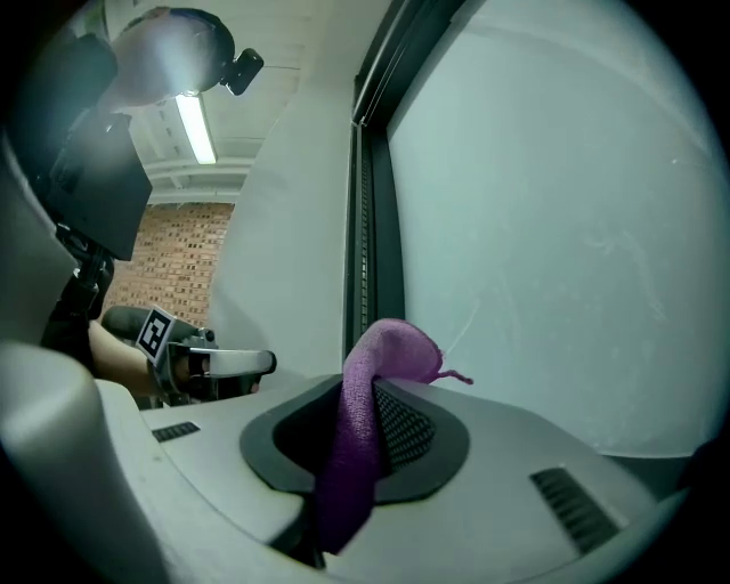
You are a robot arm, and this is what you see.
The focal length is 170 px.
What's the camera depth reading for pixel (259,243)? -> Looks like 34.3 cm.
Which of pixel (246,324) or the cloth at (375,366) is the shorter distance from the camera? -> I'd say the cloth at (375,366).
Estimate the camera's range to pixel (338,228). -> Somewhere near 40.7 cm.
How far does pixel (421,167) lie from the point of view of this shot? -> 28.3 cm, roughly.
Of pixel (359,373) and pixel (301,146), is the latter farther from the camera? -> Yes.
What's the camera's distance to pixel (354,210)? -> About 38.2 cm from the camera.
